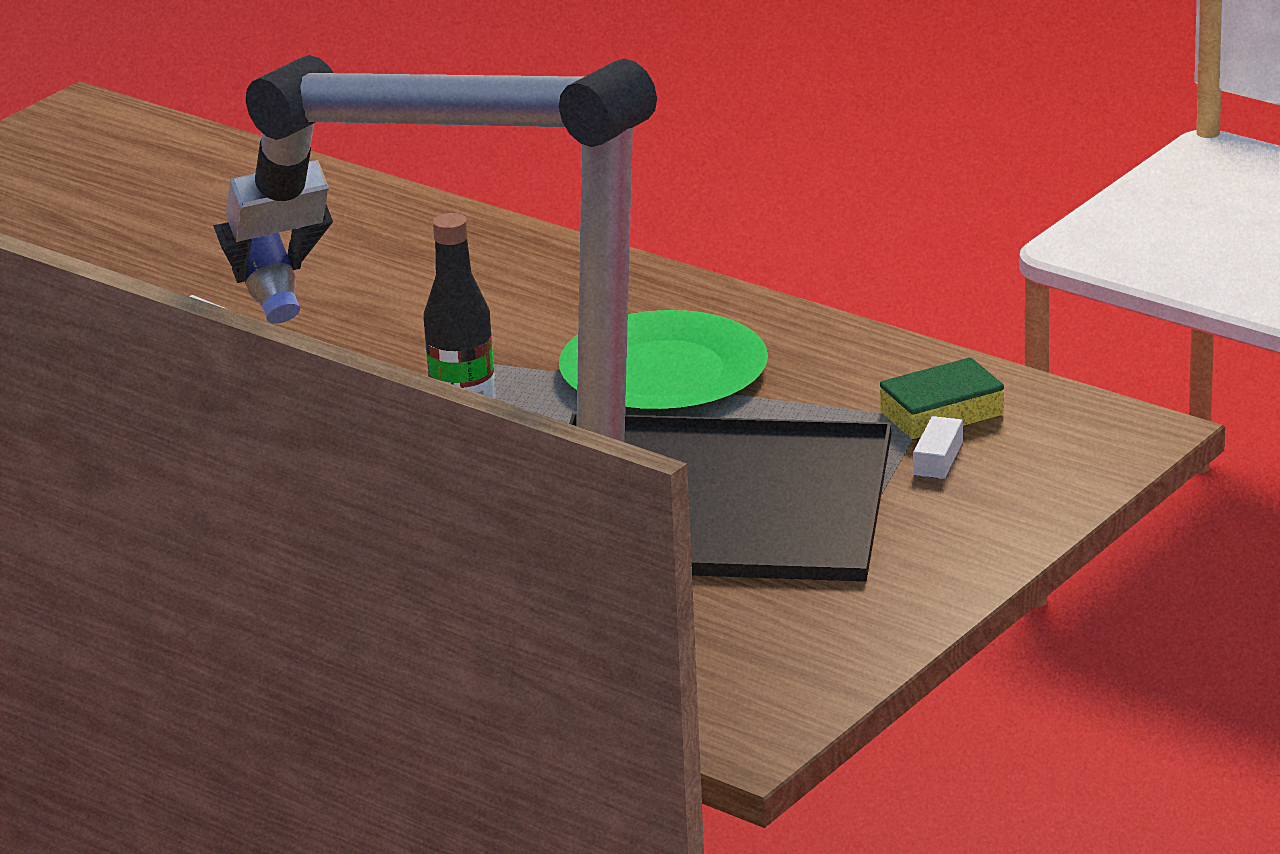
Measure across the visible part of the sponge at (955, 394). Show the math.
Physical span ≈ 11.1 cm
Endpoints: (884, 413), (1001, 382)
Span in pixels = √((1001 - 884)² + (413 - 382)²) = 121 px
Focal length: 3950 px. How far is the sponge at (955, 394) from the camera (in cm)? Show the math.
Distance from the camera = focal length × physical span / span in pixels = 3950 × 11.1 / 121 = 362.4 cm
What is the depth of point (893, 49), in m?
6.114
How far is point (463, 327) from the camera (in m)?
3.535
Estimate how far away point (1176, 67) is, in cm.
600.9
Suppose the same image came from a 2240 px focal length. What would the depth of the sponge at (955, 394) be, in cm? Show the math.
Distance from the camera = focal length × physical span / span in pixels = 2240 × 11.1 / 121 = 205.5 cm
